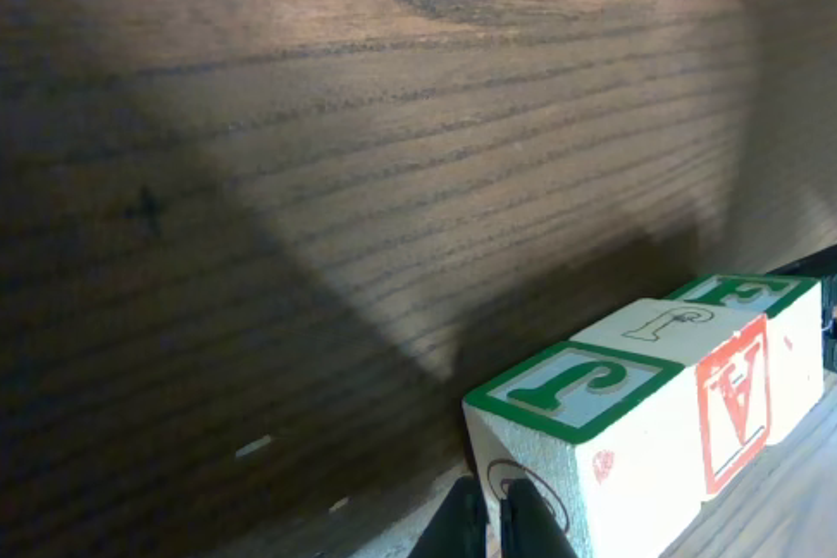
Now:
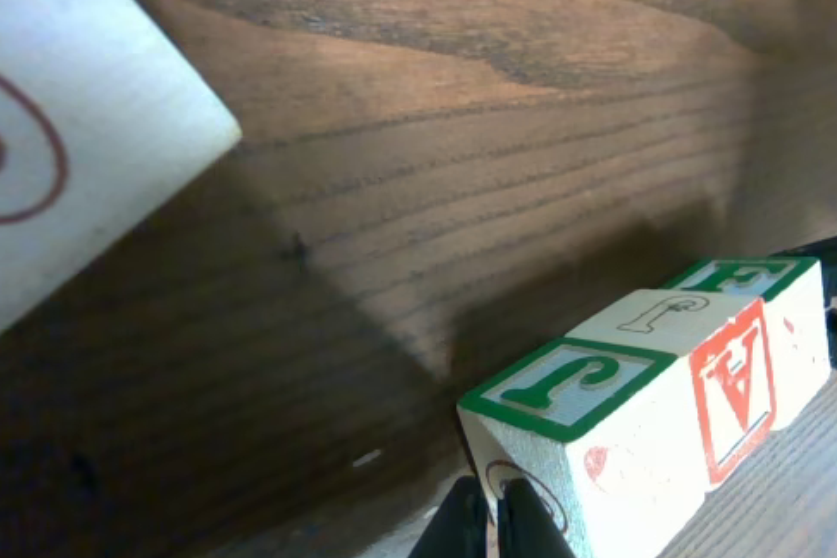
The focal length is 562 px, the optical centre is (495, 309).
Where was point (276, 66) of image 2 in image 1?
out of view
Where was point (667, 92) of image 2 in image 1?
[610, 33]
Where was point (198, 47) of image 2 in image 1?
out of view
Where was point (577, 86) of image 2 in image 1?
[501, 24]
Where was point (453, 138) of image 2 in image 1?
[347, 79]
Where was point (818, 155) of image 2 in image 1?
[787, 109]
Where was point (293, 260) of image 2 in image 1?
[143, 220]
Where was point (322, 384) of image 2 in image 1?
[192, 364]
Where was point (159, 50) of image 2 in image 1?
out of view
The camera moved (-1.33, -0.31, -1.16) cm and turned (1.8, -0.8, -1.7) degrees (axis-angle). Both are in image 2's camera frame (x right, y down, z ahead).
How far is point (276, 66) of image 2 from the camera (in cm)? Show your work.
In image 1: out of view, so can't triangulate
Depth ≈ 7.9 cm
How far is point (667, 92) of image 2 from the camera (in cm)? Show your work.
In image 1: (610, 33)
Lens distortion: small
Without the rotation = (610, 33) rotated by (-1.8, 0.8, 1.7) degrees = (624, 57)
Shift in x = 624 − 667 = -43 px
Pixels from centre = 624 − 495 = 129 px
Depth = (focal length × move right − pixels from centre × move ahead) / shift = (562 × (-1.33) − 129 × (-1.16)) / (-43) = (-747.46 − (-149.64)) / (-43) = -597.82 / (-43) = 13.9 cm
